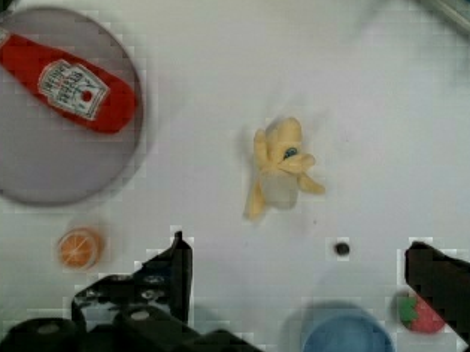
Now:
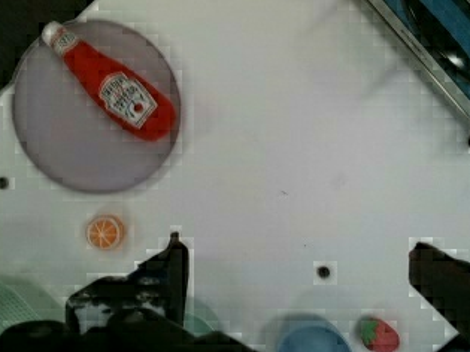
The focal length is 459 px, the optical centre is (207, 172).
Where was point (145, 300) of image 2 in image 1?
on the gripper
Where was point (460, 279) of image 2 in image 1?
on the gripper
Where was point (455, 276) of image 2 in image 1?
on the gripper
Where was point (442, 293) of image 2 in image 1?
on the gripper
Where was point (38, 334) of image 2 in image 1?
on the gripper
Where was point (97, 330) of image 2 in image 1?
on the gripper
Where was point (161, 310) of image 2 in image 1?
on the gripper
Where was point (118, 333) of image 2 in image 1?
on the gripper
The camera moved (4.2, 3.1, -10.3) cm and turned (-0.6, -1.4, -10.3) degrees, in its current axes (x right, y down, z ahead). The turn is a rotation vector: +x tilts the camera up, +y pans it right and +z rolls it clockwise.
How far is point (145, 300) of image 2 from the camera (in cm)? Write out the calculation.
Match in image 1: it moves with the camera, so can't triangulate
Depth by eye ≈ 10.9 cm
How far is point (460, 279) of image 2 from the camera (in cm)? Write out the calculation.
Match in image 1: it moves with the camera, so can't triangulate
Depth by eye ≈ 13.9 cm
